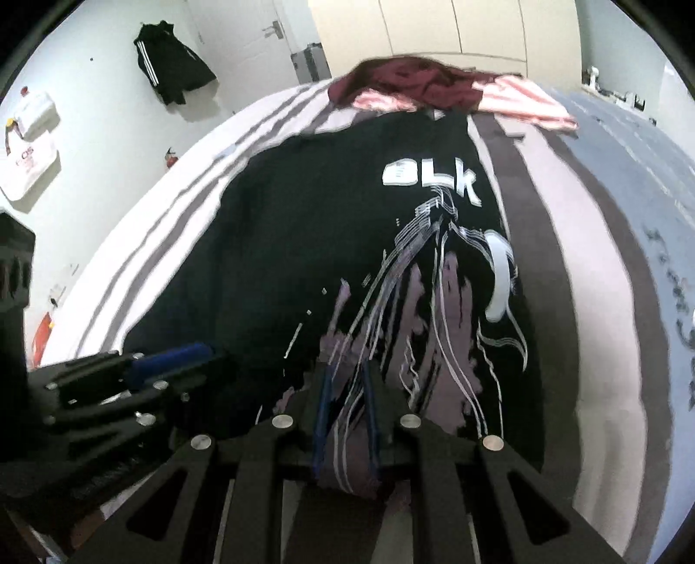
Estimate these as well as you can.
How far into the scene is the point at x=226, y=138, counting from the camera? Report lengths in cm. 56.6cm
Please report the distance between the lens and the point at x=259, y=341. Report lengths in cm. 14.6cm
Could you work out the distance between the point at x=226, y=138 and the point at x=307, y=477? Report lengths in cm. 76.4cm
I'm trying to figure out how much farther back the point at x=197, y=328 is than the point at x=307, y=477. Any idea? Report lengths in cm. 10.8cm
